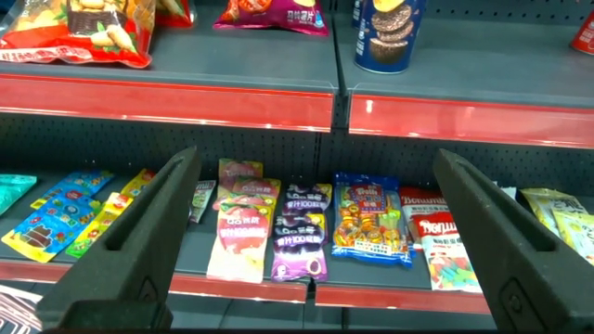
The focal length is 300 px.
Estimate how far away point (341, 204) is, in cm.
69.2
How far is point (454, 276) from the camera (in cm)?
60.1
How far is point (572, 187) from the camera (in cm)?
79.7
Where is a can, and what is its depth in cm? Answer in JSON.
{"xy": [391, 17], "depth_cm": 30.8}
